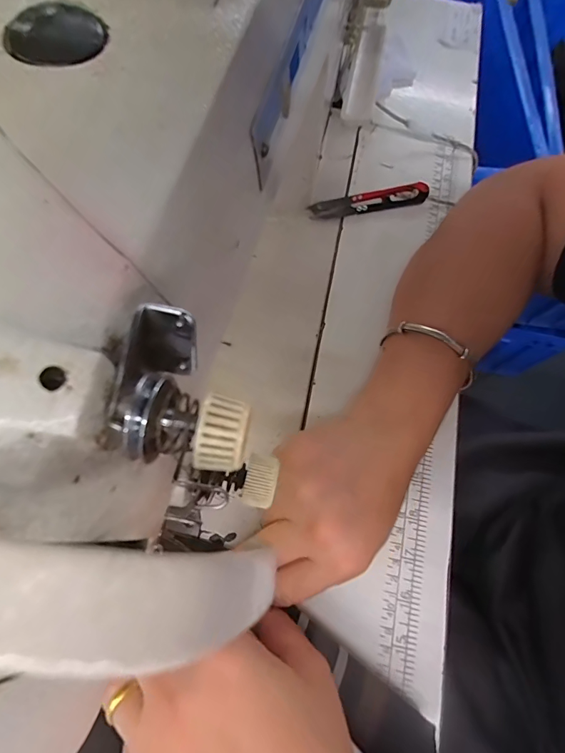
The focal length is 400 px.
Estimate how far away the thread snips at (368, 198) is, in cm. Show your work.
Edge pixels: (311, 215), (429, 191)
Physical span ≈ 10.7 cm
Span in the image = √((429 − 311)² + (215 − 191)²) = 120 px
Distance = focal length × physical span ÷ span in the image = 400 × 10.7 ÷ 120 = 35.7 cm
